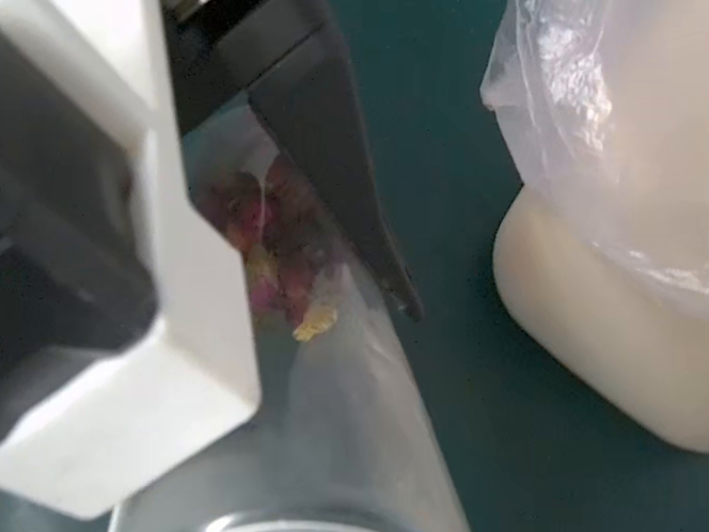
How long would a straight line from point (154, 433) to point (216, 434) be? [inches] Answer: 0.3 in or so.
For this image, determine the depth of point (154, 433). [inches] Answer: 3.2 in or so.
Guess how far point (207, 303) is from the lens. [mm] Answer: Close to 83 mm.
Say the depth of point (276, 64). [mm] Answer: 142 mm or so.
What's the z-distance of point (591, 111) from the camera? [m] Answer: Somewhere near 0.249 m.
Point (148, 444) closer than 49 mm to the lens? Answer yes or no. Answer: No.
